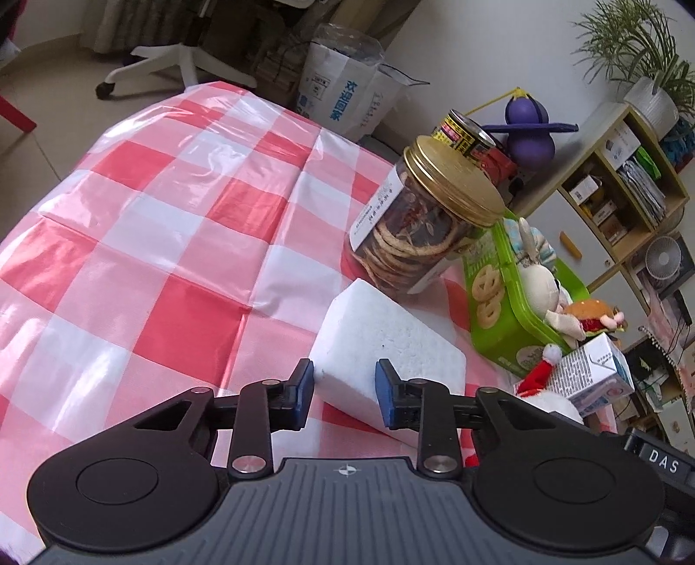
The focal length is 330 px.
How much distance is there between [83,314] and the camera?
0.433ft

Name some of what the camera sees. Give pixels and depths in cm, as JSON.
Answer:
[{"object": "white sponge block", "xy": [391, 343], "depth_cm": 16.4}]

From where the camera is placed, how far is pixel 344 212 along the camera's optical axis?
0.962 feet

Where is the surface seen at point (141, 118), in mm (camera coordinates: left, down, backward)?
(204, -175, -240)

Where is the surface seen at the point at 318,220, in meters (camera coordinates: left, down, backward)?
(0.024, -0.062, -0.268)

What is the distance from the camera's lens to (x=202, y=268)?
0.188m

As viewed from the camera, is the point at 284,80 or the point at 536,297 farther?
the point at 284,80

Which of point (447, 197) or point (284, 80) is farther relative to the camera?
point (284, 80)

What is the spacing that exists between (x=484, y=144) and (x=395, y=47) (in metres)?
1.160

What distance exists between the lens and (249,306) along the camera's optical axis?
190mm

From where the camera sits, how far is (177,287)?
0.563 ft

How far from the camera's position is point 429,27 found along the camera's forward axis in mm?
912

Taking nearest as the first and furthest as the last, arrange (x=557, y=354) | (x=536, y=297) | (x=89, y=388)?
(x=89, y=388) → (x=557, y=354) → (x=536, y=297)

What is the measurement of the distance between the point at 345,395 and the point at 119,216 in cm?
18.3

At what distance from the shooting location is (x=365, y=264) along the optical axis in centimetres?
24.7

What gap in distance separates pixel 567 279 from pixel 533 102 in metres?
0.753

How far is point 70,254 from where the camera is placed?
14.3cm

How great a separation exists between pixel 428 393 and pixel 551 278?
22.6 centimetres
